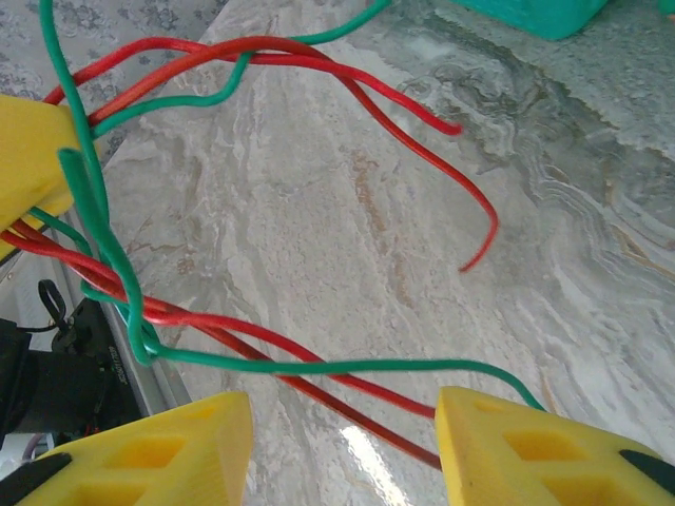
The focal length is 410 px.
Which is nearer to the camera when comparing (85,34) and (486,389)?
(486,389)

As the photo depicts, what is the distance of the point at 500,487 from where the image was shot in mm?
60

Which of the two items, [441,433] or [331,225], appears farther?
[331,225]

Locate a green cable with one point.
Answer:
[348,368]

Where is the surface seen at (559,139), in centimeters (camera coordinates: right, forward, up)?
(12.2, 22.6, 6.3)

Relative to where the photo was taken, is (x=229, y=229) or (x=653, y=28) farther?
(x=229, y=229)

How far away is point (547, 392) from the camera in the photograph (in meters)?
0.192

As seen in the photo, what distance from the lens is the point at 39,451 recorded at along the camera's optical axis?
1.250 feet

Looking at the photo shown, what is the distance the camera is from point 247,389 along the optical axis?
28.3 centimetres

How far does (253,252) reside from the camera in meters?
0.320

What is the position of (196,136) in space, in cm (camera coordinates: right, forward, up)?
(-14.3, 41.3, 11.8)

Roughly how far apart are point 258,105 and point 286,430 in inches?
10.89

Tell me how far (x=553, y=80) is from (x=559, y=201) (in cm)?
7.8

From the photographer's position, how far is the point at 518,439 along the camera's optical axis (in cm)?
7.2

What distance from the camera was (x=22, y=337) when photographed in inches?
11.70

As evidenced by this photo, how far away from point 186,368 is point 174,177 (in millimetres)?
195

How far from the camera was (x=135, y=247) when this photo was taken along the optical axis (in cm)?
40.9

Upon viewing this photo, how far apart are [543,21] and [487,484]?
24.2 cm
